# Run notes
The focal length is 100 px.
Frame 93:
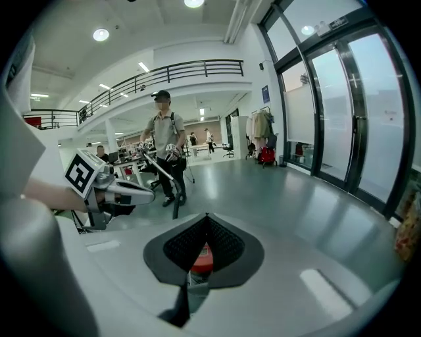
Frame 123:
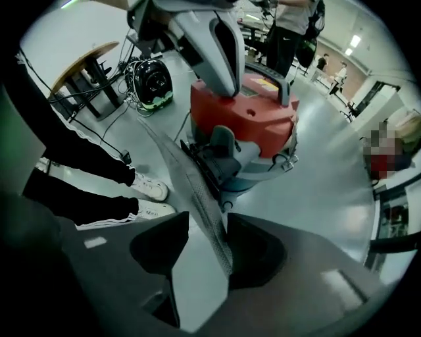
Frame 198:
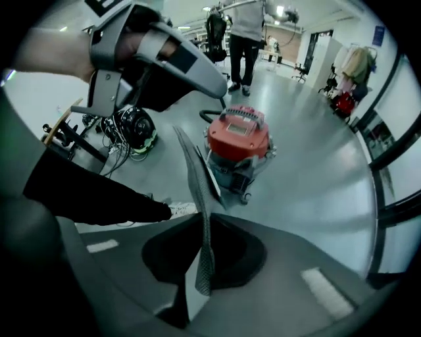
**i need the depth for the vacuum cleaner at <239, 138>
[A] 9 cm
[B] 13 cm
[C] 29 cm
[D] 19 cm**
[C] 29 cm

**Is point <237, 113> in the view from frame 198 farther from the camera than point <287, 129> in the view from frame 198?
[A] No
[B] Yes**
[A] No

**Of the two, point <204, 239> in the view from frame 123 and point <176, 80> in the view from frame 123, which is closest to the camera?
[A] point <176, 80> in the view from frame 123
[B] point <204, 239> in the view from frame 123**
[B] point <204, 239> in the view from frame 123

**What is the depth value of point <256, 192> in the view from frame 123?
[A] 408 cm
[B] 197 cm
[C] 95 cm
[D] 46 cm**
[D] 46 cm

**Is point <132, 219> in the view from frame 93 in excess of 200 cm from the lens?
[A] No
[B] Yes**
[A] No

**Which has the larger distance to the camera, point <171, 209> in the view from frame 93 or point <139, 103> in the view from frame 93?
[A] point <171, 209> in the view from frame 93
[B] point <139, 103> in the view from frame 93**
[B] point <139, 103> in the view from frame 93

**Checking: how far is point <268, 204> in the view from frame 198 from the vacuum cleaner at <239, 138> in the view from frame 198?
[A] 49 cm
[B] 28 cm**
[A] 49 cm

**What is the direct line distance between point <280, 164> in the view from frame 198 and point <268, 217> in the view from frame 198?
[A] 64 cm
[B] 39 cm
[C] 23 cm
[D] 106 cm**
[B] 39 cm

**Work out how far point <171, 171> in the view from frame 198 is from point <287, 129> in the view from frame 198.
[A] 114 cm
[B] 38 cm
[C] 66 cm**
[A] 114 cm

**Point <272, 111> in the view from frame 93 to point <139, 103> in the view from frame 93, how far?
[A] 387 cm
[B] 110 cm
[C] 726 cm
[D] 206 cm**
[A] 387 cm

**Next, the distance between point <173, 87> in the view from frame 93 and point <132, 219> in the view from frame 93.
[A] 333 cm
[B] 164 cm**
[A] 333 cm

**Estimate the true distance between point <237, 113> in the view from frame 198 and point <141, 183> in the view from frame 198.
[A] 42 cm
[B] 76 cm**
[B] 76 cm

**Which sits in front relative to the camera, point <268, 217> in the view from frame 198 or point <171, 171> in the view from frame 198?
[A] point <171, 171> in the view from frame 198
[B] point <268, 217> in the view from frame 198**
[B] point <268, 217> in the view from frame 198

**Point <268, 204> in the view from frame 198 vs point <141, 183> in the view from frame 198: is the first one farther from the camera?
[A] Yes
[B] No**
[B] No

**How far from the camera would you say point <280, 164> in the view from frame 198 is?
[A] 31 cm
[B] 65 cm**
[B] 65 cm

